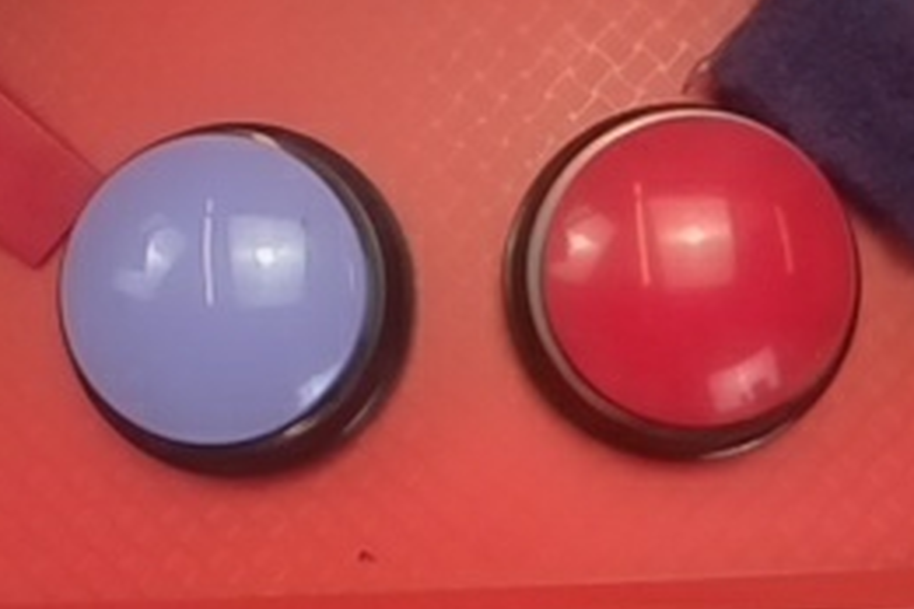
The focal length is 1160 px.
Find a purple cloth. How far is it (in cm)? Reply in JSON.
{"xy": [898, 106], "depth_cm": 28.0}
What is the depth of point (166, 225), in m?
0.261
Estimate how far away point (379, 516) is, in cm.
29.0
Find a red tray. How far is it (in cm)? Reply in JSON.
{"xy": [523, 579], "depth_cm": 29.1}
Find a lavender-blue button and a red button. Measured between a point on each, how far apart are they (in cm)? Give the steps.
Lavender-blue button: pixel (225, 292), depth: about 26.1 cm
Red button: pixel (688, 271), depth: about 26.5 cm
Difference in the image plane: about 10.5 cm
Depth difference = 26.5 - 26.1 = 0.4 cm
Distance = sqrt(difference in the image plane^2 + depth difference^2) = sqrt(10.5^2 + 0.4^2) = 10.5 cm
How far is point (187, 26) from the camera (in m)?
0.295
